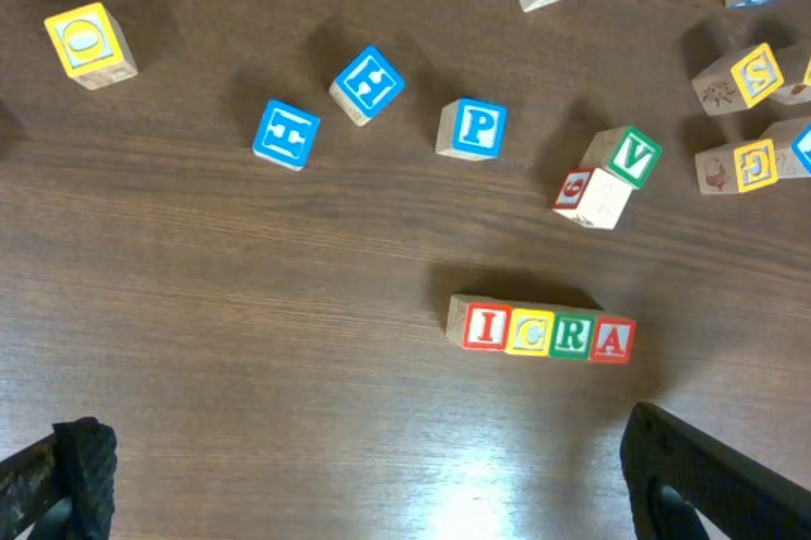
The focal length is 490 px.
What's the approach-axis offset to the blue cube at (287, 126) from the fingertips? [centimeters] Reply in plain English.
Around 21 centimeters to go.
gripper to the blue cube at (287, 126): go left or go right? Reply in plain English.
Left, that's it.
